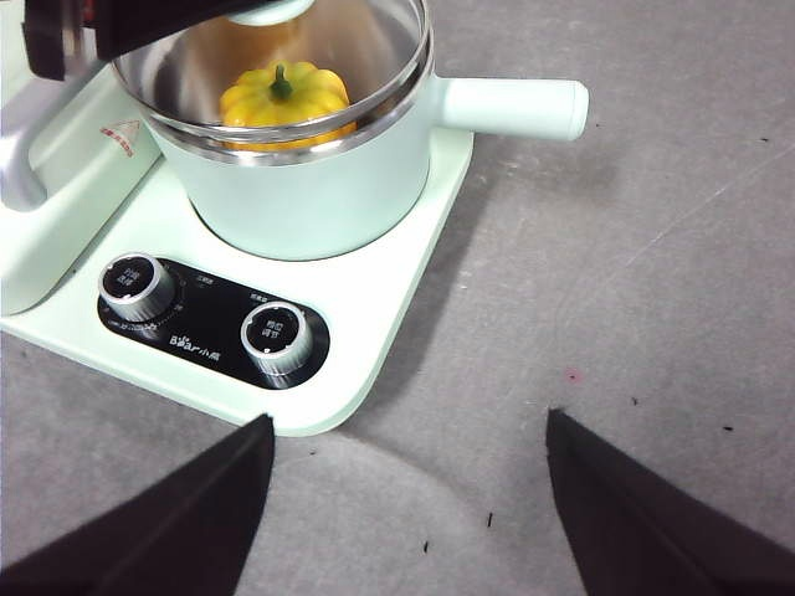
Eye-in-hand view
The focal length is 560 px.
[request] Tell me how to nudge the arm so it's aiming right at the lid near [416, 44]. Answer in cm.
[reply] 0.4 right; 8.9 up
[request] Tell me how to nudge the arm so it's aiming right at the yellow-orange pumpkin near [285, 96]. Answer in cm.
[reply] 7.0 left; 6.3 up
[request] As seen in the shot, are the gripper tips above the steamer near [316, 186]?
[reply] no
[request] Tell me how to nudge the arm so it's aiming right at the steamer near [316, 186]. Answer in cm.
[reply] 4.5 left; 2.3 up
